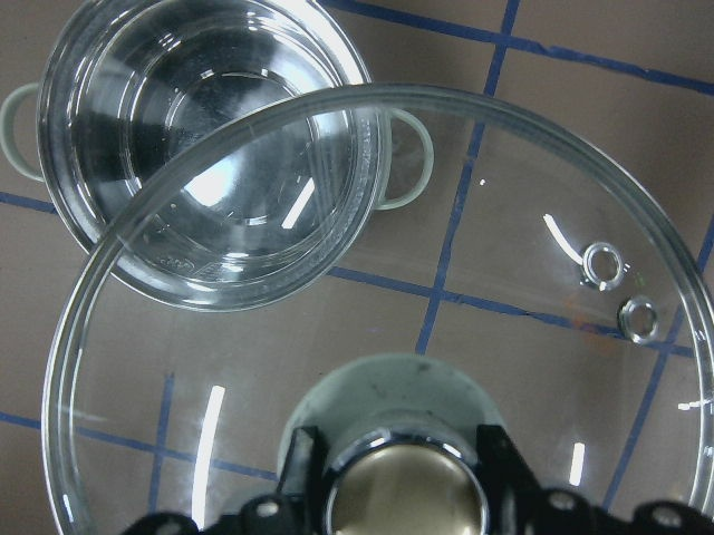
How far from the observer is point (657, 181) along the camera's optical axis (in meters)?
0.470

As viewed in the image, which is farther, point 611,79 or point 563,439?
point 563,439

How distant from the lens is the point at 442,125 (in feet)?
1.536

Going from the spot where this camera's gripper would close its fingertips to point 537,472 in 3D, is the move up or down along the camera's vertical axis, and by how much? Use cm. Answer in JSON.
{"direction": "down", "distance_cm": 15.5}

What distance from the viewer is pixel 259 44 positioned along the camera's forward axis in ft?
1.334

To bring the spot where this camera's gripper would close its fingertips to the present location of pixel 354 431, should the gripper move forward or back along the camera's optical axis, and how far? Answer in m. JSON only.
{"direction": "back", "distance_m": 0.021}

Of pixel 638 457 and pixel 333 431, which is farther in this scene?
pixel 638 457

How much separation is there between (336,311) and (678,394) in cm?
34.9

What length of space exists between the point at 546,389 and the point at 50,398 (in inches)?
17.83

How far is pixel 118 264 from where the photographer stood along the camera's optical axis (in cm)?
37.2

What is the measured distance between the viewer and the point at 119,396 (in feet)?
1.771

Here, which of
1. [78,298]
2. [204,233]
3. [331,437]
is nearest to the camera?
[331,437]

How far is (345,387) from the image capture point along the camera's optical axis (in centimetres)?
15.2

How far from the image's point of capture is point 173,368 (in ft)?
1.740

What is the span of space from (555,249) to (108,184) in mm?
389

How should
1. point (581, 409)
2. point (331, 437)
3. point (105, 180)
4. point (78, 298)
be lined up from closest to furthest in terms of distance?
point (331, 437)
point (78, 298)
point (105, 180)
point (581, 409)

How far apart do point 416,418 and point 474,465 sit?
0.061 ft

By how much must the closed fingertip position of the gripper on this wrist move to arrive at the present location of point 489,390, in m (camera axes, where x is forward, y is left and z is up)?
(0.361, -0.119, -0.066)

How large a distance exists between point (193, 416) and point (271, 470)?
10.1 centimetres

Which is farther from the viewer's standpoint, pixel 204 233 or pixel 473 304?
pixel 473 304

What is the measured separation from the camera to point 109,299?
0.516 m

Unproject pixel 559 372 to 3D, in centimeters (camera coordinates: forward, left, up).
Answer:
(51.4, -19.8, -10.4)

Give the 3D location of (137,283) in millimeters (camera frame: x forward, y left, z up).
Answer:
(371, 158, -12)

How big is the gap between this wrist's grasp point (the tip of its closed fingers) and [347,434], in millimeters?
27

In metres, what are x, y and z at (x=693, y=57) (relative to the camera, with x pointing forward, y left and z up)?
(0.446, -0.289, 0.182)

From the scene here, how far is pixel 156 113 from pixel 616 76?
396mm

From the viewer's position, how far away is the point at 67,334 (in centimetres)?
18.3
